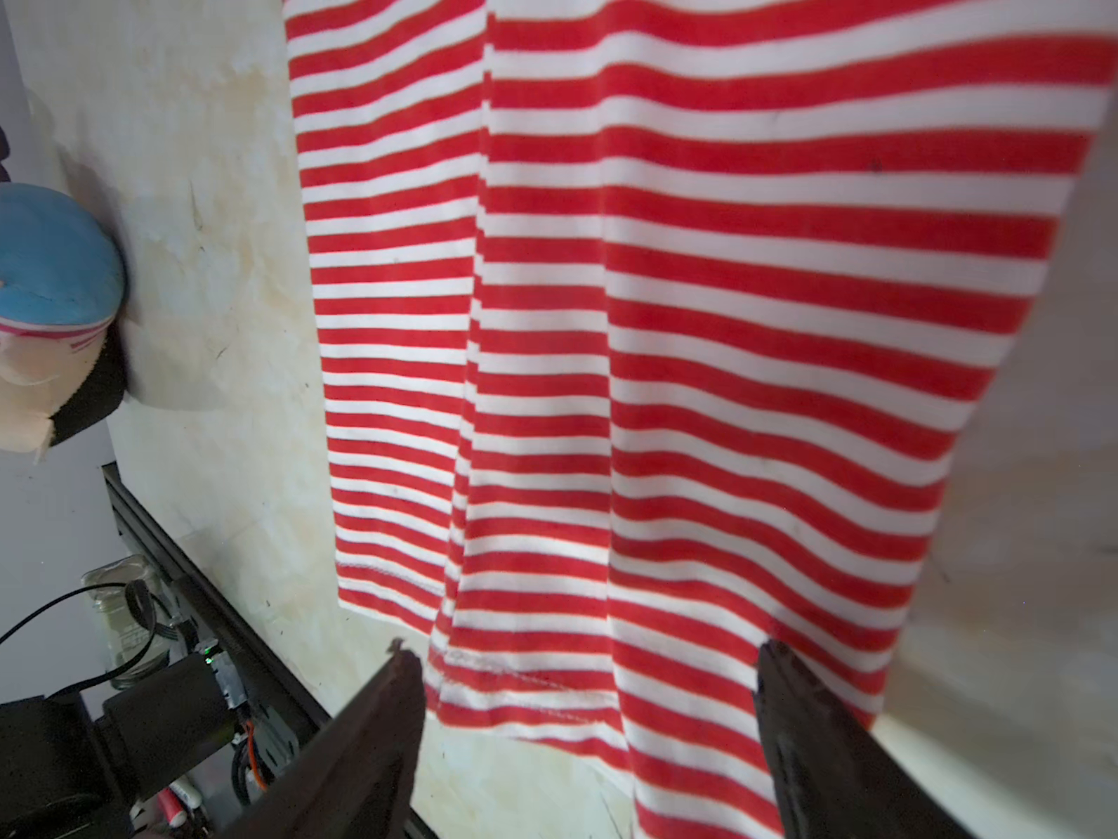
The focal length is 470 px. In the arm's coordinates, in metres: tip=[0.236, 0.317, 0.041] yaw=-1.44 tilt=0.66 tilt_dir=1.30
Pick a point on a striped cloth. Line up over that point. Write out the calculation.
Striped cloth: at (679, 238)
Spot straight below the gripper: (641, 628)
Error right in the image ≈ 0.006 m
Error up in the image ≈ 0.081 m
Image right, in the arm's axes = (cos(yaw), sin(yaw)) = (cos(-1.44), sin(-1.44)) = (0.130, -0.991)
Image up, in the arm's axes = (-sin(yaw), cos(yaw)) = (0.991, 0.130)
Move = error right * image right + error up * image up = 0.006 * (0.130, -0.991) + 0.081 * (0.991, 0.130) = (0.081, 0.005) m
New position = tip + move = (0.236, 0.317) + (0.081, 0.005) = (0.317, 0.322) m
Length of the move = sqrt(0.081^2 + 0.005^2) = 0.081 m
Already lined up (within 0.02 m)? 0.081 >= 0.02, so no
